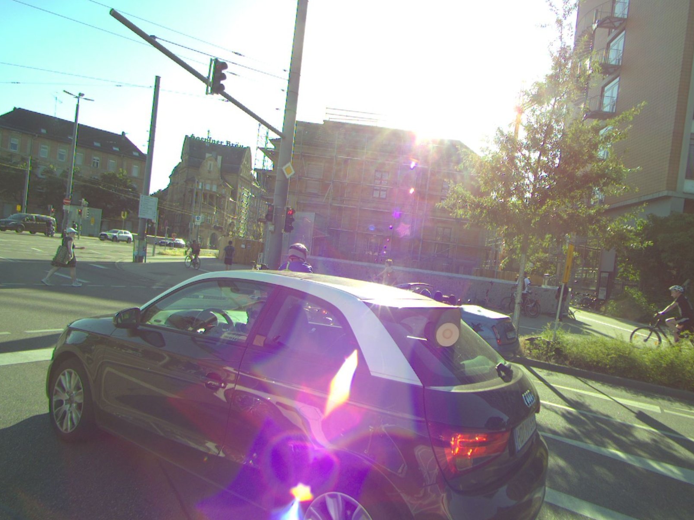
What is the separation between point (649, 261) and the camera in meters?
23.7

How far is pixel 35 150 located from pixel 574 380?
9389 cm

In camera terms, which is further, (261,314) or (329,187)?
(329,187)

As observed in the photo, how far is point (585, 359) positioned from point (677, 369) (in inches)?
62.2

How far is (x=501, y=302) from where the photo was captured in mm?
17818

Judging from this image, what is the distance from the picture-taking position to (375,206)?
125 ft

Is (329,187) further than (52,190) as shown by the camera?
No

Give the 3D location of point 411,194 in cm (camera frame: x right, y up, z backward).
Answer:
(577, 554, -3774)

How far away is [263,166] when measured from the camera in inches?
1604

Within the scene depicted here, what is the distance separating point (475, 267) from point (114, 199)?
215 ft

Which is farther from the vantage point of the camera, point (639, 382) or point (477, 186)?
point (477, 186)

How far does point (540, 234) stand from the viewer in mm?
9090

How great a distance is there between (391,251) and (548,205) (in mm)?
27689

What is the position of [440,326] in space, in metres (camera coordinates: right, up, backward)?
(0.55, -0.37, -2.46)

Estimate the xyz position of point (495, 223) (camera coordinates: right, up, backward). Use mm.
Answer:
(3427, 811, -9692)

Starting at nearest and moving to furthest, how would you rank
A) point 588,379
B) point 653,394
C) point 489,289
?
point 653,394
point 588,379
point 489,289

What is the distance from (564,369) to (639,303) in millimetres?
18181

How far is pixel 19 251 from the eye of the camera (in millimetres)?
22723

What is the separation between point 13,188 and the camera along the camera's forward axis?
6944cm

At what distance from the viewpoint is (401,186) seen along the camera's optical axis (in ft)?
124

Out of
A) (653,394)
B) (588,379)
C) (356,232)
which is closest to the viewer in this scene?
(653,394)

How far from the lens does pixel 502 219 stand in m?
10.5

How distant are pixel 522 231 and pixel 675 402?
417cm
